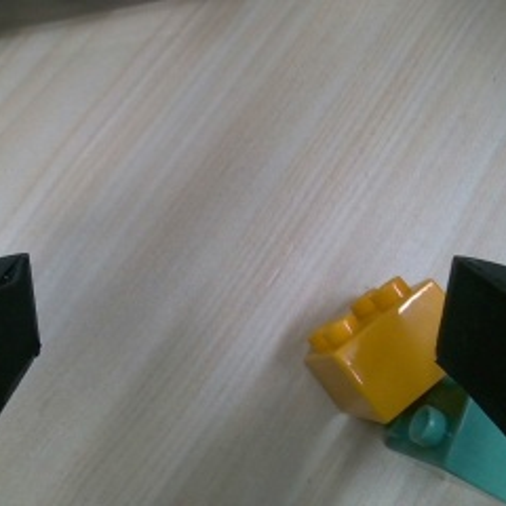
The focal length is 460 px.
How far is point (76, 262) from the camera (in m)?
0.146
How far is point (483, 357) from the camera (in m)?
0.081
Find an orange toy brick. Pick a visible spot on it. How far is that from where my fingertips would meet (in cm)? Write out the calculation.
Where the fingertips would meet: pixel (234, 283), depth ≈ 11.4 cm
Orange toy brick: pixel (372, 357), depth ≈ 10.9 cm
Ahead = object depth - fingertip depth = 10.9 - 11.4 = -0.5 cm
Right of the fingertips ≈ 3.2 cm
Down from the fingertips ≈ 1.7 cm
Total distance = √(ahead² + right² + down²) = √((-0.5)² + 3.2² + 1.7²) = 3.7 cm
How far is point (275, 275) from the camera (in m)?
0.144
